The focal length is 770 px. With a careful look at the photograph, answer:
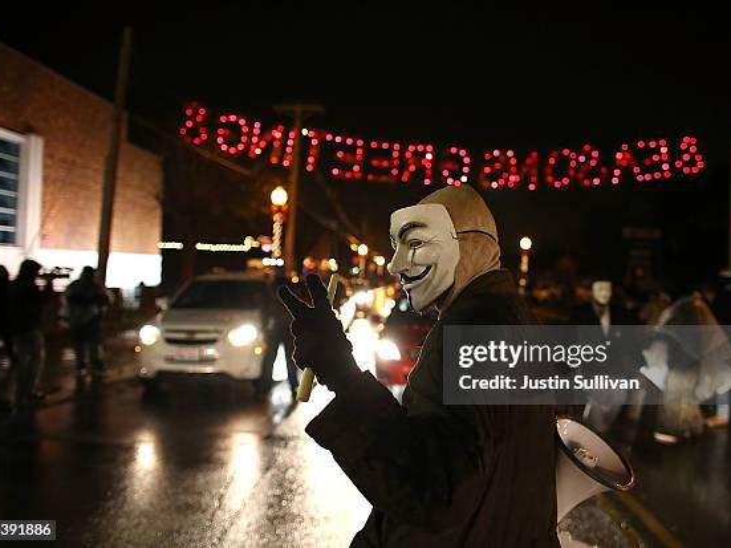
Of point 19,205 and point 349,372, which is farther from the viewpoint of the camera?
point 19,205

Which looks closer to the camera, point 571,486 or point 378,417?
point 378,417

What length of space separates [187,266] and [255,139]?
19395 millimetres

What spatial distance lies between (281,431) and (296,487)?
2.51 metres

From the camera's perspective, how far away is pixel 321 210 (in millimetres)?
54739

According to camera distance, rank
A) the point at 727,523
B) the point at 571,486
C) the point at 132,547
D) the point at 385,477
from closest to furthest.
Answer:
the point at 385,477, the point at 571,486, the point at 132,547, the point at 727,523

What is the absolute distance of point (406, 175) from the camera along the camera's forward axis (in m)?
16.7

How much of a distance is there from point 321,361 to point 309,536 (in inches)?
157

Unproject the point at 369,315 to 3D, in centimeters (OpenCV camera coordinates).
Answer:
(13, 131, 2459)

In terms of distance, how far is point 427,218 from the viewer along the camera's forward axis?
189cm

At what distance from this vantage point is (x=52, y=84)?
23.8 metres

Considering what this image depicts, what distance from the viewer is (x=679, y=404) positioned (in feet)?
28.9

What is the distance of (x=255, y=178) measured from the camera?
3525 cm

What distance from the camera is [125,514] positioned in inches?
220

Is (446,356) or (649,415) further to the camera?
(649,415)

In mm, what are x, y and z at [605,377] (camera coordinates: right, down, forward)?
(2809, 1210, 8983)

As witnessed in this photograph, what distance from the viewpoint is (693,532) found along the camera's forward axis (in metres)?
5.48

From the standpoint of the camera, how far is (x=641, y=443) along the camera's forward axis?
8.80m

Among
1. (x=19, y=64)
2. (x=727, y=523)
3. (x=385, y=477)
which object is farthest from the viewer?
(x=19, y=64)

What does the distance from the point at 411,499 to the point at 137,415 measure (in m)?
9.11

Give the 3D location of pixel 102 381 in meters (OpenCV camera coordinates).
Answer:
(-4.38, 1.79, 12.85)

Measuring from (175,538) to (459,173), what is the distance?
1193 centimetres

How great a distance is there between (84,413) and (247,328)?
2.82m
